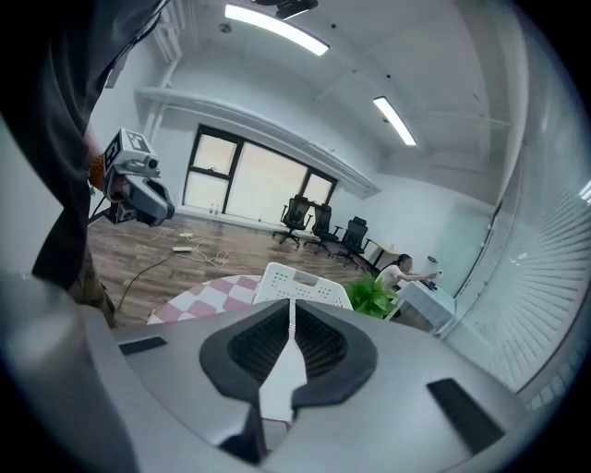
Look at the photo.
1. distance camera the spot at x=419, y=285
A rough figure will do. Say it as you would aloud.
One hundred twenty centimetres.
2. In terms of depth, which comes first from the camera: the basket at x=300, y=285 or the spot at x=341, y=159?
The basket at x=300, y=285.
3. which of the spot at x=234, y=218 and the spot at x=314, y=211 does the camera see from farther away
The spot at x=314, y=211.
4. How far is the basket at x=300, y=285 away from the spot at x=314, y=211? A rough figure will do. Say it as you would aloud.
Three hundred twenty-three centimetres.
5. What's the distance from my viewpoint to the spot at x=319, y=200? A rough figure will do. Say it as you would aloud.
Three hundred eighty-three centimetres.
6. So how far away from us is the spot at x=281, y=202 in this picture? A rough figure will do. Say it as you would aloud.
Three hundred forty-five centimetres.
